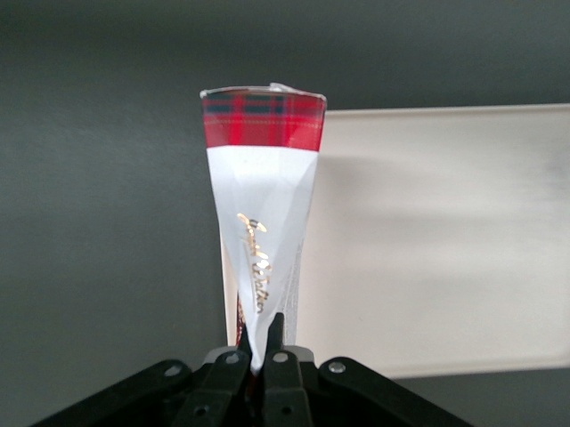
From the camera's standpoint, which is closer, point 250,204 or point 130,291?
point 250,204

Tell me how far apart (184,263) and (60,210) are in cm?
12.8

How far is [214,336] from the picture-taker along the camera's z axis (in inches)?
13.78

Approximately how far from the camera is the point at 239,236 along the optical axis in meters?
0.12

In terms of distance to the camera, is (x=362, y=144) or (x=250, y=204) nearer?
(x=250, y=204)

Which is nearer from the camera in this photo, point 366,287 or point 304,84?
point 304,84

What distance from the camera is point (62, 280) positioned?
0.34 meters

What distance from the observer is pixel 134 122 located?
319 millimetres

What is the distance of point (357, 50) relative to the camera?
1.036 ft

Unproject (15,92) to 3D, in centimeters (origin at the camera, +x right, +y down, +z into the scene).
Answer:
(-24.7, -11.4, 31.2)

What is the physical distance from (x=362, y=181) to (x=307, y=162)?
216mm

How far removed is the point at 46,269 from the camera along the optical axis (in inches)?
13.19

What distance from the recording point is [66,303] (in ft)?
1.12

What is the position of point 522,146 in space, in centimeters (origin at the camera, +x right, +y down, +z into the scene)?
(22.7, -6.9, 33.1)

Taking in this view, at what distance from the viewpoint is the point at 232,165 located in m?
0.12

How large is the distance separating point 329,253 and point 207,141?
23.0 centimetres

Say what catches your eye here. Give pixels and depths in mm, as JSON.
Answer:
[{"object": "red cookie box", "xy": [262, 205], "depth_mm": 122}, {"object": "cream tray", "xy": [444, 241], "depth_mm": 342}]

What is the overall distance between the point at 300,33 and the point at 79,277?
31.4 cm
